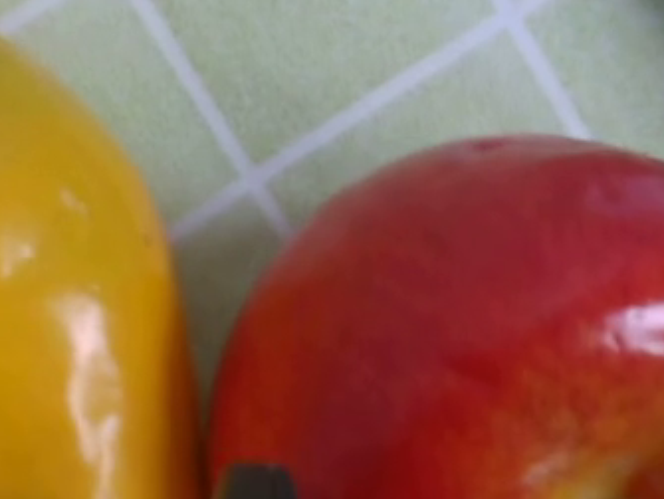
Say the depth of the point at (375, 66).
a) 0.333 meters b) 0.191 meters
b
The point at (391, 391) and the point at (230, 208): which is further from the camera?
a) the point at (230, 208) b) the point at (391, 391)
a
Depth comparison between the point at (635, 129) and the point at (603, 260): which is farther?
a) the point at (603, 260) b) the point at (635, 129)
b
